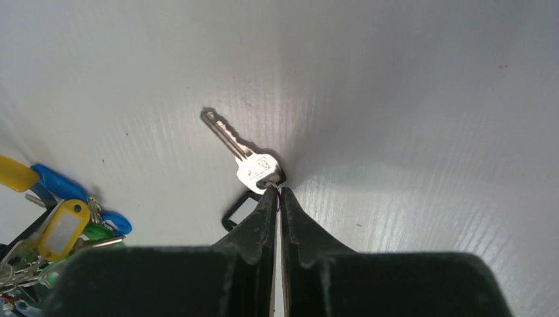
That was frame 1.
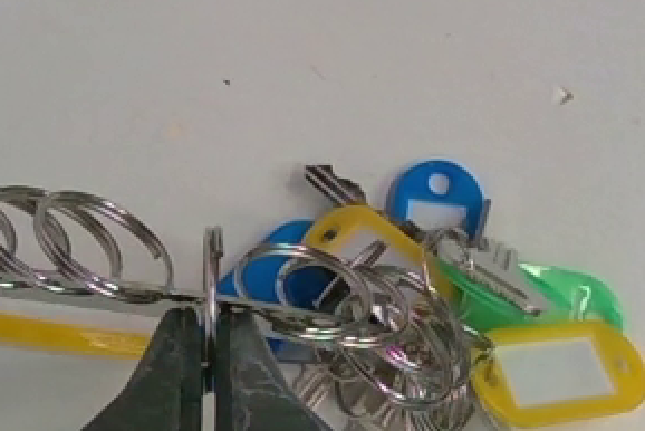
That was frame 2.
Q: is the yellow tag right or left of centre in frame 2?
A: right
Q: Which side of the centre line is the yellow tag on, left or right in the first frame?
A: left
